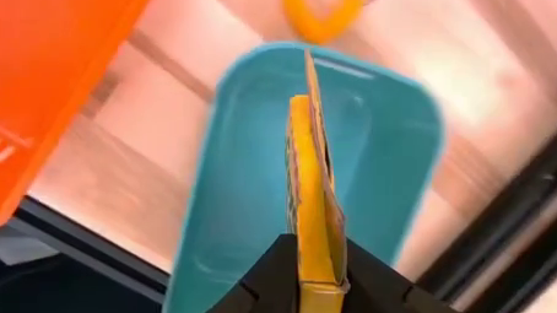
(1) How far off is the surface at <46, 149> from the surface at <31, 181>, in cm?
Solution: 1.5 cm
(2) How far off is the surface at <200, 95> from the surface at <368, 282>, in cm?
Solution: 16.2 cm
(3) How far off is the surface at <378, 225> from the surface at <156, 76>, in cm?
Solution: 13.9 cm
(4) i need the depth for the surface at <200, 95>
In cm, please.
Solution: 21.4 cm
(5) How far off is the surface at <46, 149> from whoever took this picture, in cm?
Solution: 15.1 cm
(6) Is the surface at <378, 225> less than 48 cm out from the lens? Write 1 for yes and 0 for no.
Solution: 1
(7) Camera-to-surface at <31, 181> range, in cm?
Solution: 15.4 cm
